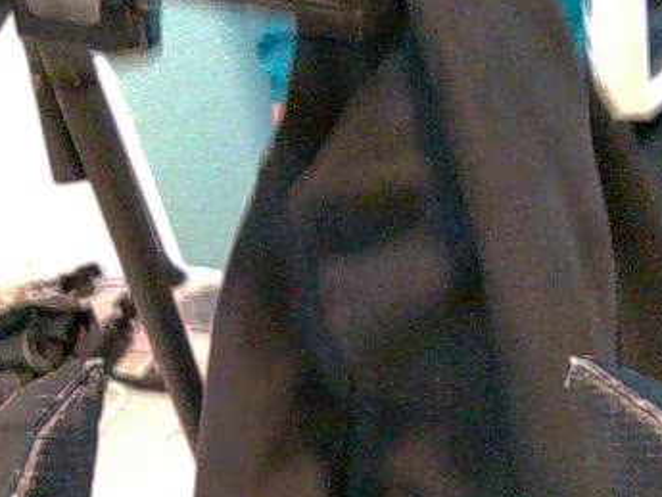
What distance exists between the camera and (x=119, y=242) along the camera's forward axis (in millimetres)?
315

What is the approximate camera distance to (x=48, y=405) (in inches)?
3.52

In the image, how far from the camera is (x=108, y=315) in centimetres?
93.2

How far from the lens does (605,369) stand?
4.21 inches

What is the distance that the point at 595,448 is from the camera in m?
0.108

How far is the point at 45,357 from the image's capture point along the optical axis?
88.1 cm

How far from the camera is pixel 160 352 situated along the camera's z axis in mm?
327

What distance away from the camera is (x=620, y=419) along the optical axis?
0.330 feet

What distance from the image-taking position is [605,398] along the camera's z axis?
104 mm
